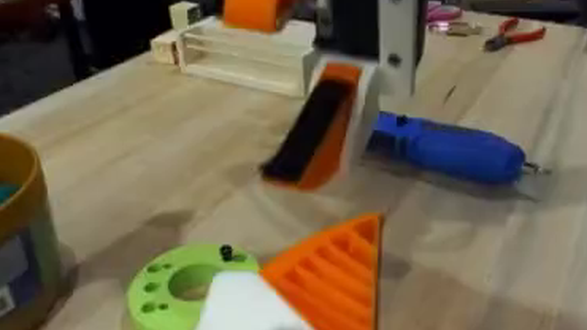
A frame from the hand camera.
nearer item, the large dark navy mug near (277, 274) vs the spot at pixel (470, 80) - no large dark navy mug in this image
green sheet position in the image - not in view
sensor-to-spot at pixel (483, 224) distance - 46 centimetres
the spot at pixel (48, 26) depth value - 373 centimetres
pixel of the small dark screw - (226, 251)
